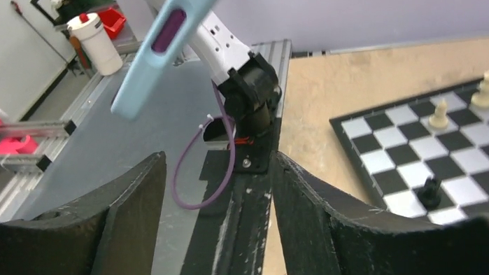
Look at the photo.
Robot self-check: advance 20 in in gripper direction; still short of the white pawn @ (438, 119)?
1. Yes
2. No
2
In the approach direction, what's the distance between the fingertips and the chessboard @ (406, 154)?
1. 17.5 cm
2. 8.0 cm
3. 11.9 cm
1
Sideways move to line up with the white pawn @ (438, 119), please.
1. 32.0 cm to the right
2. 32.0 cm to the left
1
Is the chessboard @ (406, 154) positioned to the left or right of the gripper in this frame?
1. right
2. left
1
